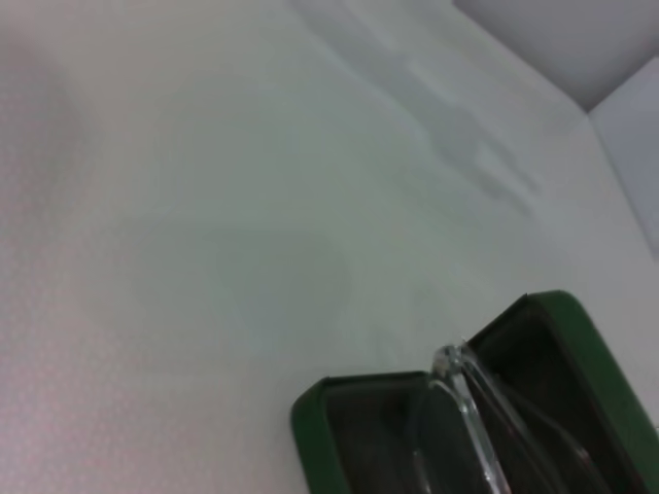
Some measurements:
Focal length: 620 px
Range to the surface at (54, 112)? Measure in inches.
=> Approximately 8.9 inches
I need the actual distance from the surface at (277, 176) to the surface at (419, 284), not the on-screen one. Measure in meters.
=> Approximately 0.088 meters
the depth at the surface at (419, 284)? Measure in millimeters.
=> Approximately 308 millimeters
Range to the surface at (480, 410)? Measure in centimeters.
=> Approximately 20.2 centimeters
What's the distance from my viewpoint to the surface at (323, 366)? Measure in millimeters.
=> Approximately 236 millimeters
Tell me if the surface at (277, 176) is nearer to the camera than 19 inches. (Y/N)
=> Y
